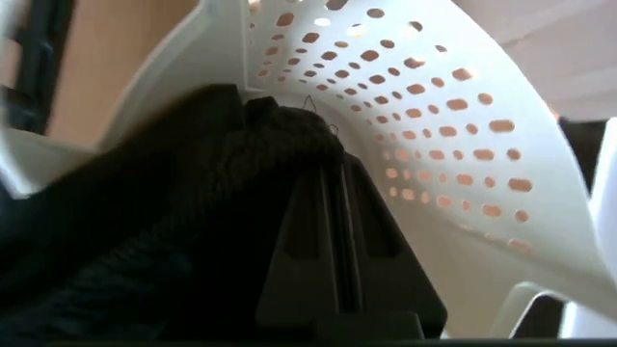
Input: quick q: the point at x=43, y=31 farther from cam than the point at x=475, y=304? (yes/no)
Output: Yes
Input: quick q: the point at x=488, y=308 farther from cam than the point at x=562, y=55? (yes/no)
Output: No
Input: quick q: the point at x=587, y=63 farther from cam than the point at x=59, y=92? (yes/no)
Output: Yes
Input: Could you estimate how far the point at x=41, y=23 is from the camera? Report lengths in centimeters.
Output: 39.8
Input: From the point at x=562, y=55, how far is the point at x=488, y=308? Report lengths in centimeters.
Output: 50.1
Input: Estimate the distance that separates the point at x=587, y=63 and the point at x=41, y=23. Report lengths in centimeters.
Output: 85.0
